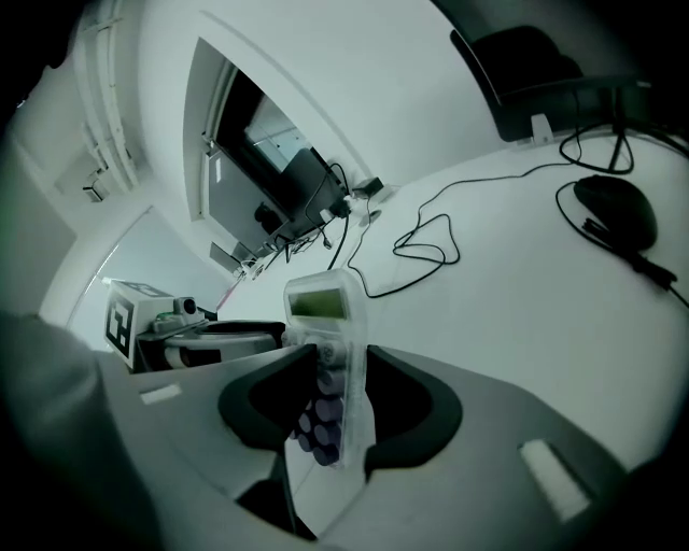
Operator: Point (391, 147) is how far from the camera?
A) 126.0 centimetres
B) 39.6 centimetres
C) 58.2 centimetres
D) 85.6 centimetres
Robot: B) 39.6 centimetres
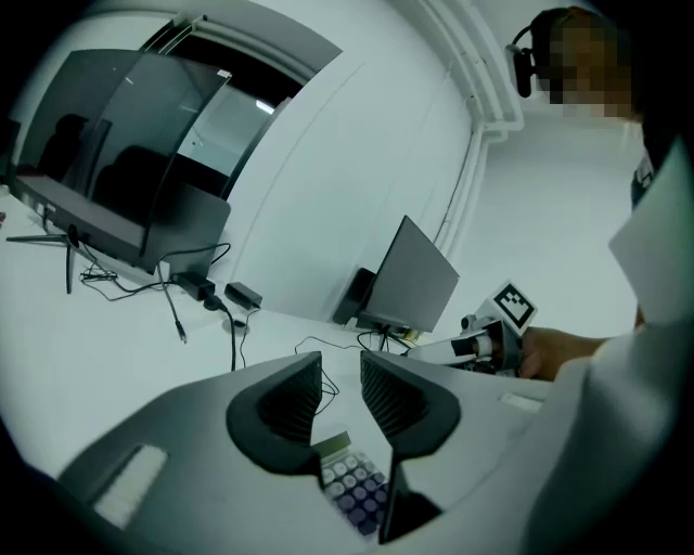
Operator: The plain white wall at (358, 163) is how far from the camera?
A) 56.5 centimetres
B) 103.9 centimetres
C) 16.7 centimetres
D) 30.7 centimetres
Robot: A) 56.5 centimetres
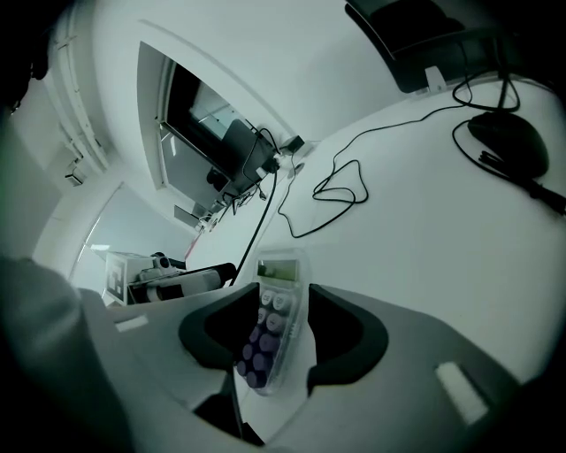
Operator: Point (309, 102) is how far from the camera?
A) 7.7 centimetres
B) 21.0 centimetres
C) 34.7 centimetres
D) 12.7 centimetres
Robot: C) 34.7 centimetres
